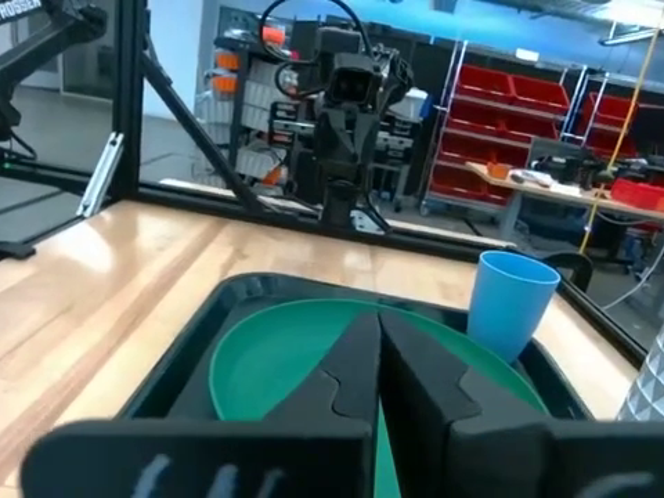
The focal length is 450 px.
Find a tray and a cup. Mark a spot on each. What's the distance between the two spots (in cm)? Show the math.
Tray: pixel (170, 396), depth ≈ 31.8 cm
Cup: pixel (515, 284), depth ≈ 40.8 cm
Difference in the image plane ≈ 29.2 cm
Depth difference = 40.8 − 31.8 = 9.0 cm
Distance = √(difference in the image plane² + depth difference²) = √(29.2² + 9.0²) = 30.6 cm
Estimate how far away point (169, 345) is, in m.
0.386
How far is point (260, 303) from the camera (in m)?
0.478
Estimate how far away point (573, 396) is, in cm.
38.4
